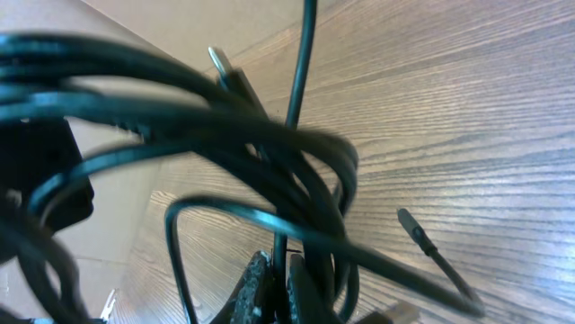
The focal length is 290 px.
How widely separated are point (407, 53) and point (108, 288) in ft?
3.021

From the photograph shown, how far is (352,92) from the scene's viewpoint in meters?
0.392

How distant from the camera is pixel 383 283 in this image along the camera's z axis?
10.90 inches

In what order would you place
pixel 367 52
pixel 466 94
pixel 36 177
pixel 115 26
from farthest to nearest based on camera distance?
pixel 115 26 > pixel 367 52 > pixel 466 94 > pixel 36 177

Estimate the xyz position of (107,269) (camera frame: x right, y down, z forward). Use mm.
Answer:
(-492, 302, 801)

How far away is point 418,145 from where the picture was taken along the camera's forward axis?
29.7 centimetres

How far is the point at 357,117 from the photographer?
0.370 metres

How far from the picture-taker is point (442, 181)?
268mm

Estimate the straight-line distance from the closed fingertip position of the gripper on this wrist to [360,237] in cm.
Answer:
23.6

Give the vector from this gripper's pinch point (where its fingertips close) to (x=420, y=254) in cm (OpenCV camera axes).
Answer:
(12.2, 4.9, 16.6)

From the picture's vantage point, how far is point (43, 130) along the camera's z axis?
0.437 ft

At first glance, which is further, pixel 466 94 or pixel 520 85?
pixel 466 94

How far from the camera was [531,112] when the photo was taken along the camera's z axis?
0.235m

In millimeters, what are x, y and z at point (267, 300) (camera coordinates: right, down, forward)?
(-4, 31, 65)

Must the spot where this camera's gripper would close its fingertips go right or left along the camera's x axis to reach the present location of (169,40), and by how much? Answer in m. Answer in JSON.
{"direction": "left", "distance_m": 0.303}

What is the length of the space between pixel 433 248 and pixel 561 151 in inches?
4.69

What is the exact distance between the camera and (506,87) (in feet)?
0.834

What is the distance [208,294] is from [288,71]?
16.09 inches

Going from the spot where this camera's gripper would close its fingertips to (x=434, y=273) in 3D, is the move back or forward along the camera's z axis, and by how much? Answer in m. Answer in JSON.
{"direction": "forward", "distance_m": 0.152}

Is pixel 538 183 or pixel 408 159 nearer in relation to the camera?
pixel 538 183

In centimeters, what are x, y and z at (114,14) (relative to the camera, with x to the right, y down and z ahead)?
(-42.8, -36.6, 72.6)

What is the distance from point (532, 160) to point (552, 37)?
109 mm

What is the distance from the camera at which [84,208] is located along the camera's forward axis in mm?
139

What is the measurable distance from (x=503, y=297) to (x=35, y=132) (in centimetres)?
30.5

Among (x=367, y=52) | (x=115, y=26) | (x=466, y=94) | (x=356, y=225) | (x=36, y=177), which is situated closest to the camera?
(x=36, y=177)

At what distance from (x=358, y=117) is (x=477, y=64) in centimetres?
13.5

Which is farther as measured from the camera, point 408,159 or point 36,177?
point 408,159
